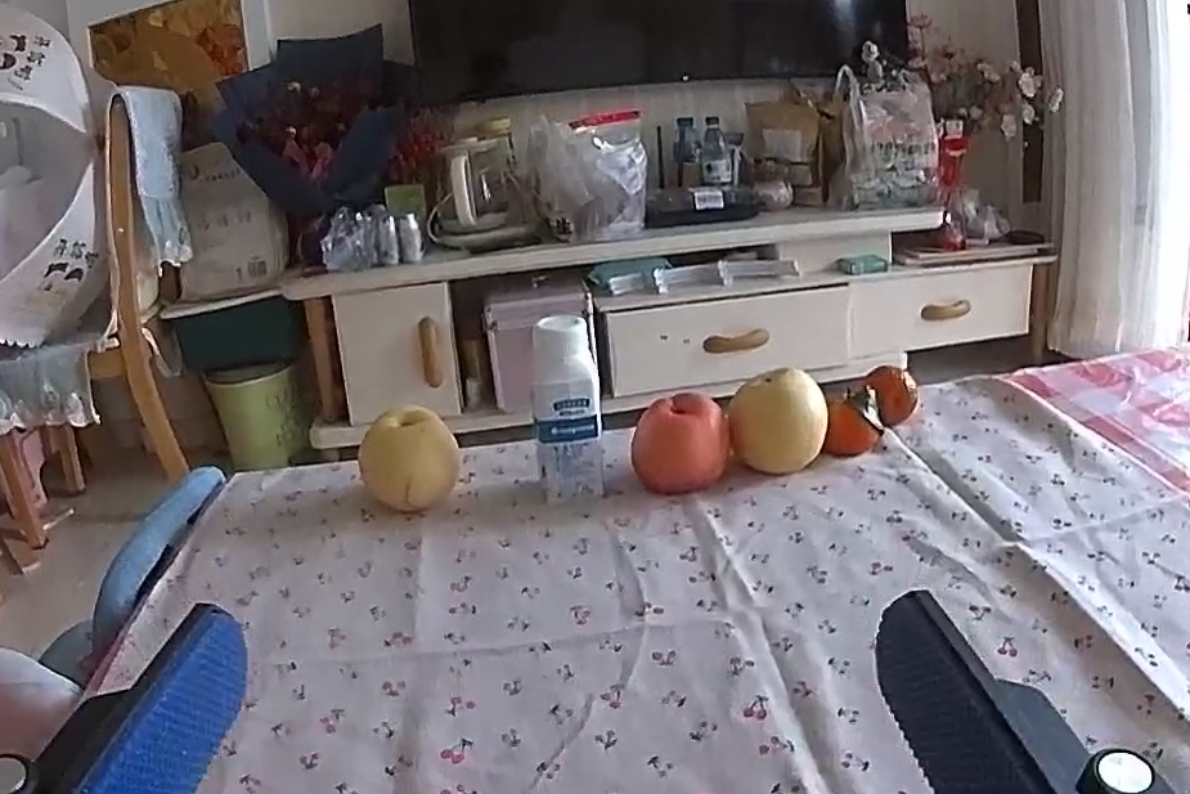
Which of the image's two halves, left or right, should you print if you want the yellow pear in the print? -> left
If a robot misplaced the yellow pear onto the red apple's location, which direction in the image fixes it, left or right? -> left
